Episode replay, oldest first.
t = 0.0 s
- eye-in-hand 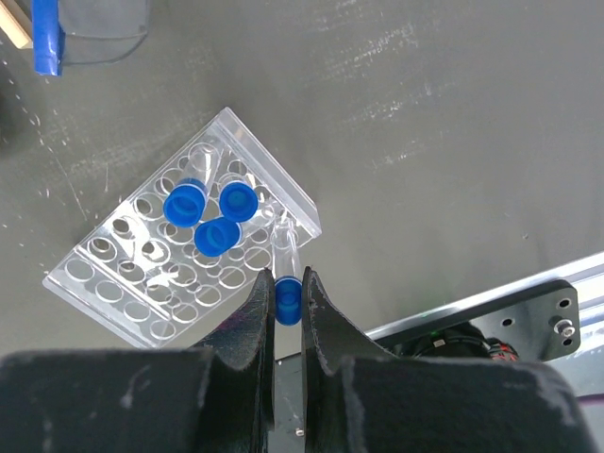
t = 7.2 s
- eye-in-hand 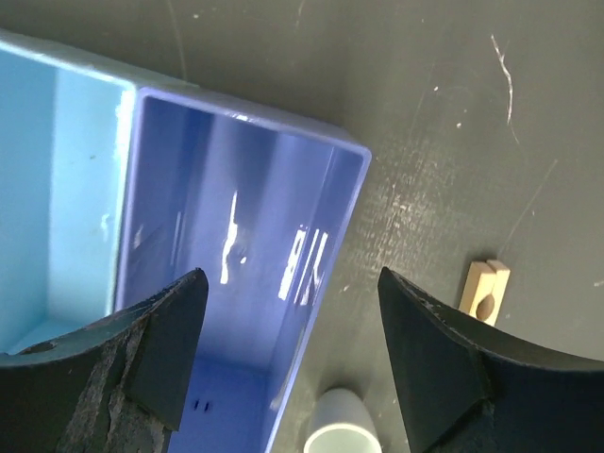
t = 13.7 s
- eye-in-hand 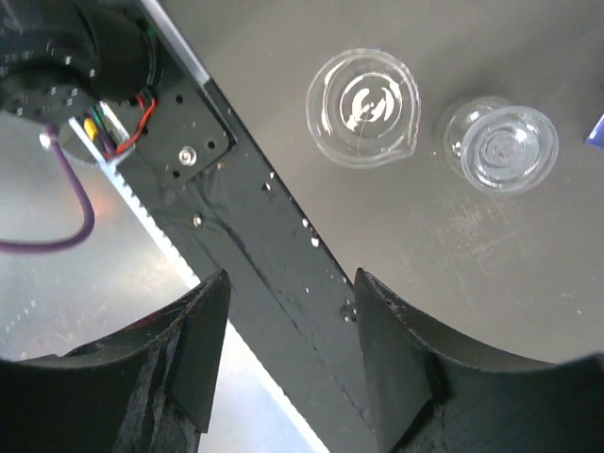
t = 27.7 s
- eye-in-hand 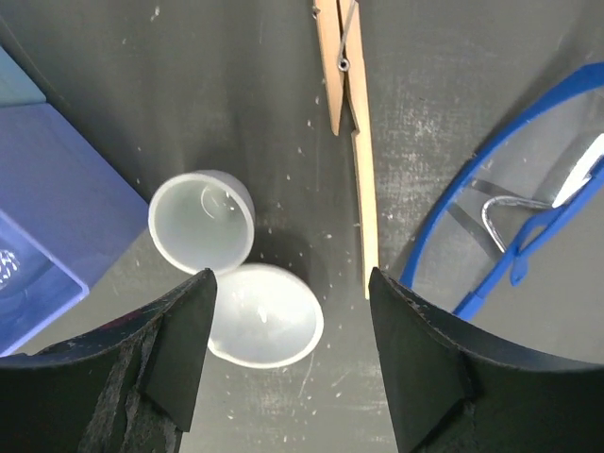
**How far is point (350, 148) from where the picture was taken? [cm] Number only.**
17.8

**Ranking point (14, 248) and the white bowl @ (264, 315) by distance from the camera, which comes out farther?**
white bowl @ (264, 315)

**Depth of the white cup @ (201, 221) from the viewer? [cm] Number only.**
17.9

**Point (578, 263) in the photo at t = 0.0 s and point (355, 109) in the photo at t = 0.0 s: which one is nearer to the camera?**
point (355, 109) in the photo at t = 0.0 s

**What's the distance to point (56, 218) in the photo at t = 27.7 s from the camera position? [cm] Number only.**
13.4

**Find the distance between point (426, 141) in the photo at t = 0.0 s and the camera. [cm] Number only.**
20.7

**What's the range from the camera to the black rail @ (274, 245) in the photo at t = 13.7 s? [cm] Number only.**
30.0

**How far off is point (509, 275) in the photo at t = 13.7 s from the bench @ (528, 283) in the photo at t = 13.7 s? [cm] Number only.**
1.5

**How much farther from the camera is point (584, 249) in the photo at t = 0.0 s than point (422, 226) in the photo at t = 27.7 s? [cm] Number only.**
5.6

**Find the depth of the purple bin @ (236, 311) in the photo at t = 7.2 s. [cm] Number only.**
21.9

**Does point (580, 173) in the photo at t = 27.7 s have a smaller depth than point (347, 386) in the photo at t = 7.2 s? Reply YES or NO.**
YES

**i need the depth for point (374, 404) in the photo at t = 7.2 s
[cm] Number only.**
24.5

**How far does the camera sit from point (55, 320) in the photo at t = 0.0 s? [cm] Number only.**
25.3

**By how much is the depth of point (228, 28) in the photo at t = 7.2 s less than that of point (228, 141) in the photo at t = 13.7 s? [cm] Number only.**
10.4

